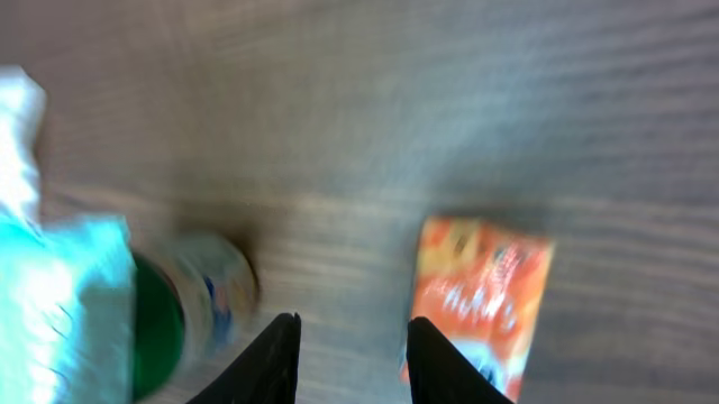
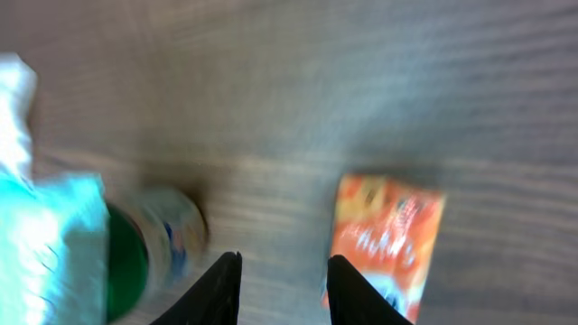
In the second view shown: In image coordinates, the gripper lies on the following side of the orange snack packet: left.
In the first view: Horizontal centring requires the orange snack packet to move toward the left.
